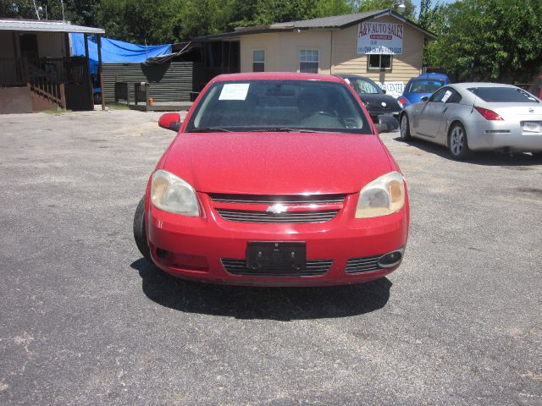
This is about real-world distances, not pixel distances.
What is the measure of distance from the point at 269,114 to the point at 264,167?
1.16 meters

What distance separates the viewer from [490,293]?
3.92 meters

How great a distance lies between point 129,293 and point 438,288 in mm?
2263

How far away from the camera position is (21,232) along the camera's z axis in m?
5.14

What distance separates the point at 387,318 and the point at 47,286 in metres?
2.42

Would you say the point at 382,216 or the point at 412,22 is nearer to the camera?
the point at 382,216

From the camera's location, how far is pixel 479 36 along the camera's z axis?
20469 mm

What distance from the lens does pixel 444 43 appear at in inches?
901

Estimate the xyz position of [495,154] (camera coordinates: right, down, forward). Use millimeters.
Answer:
(4455, -965, 10531)

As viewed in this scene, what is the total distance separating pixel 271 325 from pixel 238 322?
0.70ft

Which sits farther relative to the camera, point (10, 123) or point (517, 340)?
point (10, 123)

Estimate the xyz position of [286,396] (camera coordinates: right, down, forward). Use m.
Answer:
(0.08, 0.96, 2.64)

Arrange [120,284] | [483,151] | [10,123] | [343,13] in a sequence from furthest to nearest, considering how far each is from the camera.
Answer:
[343,13], [10,123], [483,151], [120,284]

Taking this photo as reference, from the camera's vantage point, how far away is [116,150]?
34.9 feet

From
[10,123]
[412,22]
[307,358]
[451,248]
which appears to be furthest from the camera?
[412,22]

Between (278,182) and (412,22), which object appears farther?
(412,22)

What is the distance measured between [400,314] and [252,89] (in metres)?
2.35

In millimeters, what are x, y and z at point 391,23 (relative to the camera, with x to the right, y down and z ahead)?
(5127, -7645, 22578)

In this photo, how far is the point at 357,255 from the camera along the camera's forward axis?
3242 millimetres

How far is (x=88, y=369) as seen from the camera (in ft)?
9.27

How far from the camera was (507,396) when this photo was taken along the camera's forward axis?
2.66 m

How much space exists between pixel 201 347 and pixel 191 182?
1.01 m

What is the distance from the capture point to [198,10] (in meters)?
37.4
